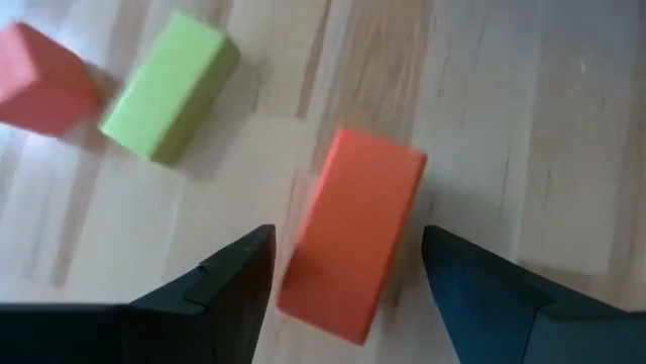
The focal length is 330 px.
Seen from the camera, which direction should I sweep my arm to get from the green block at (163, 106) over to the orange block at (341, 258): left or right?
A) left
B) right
B
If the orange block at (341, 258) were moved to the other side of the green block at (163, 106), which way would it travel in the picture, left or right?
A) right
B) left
B
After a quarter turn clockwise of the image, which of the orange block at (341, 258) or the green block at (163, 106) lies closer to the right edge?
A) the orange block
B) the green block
B
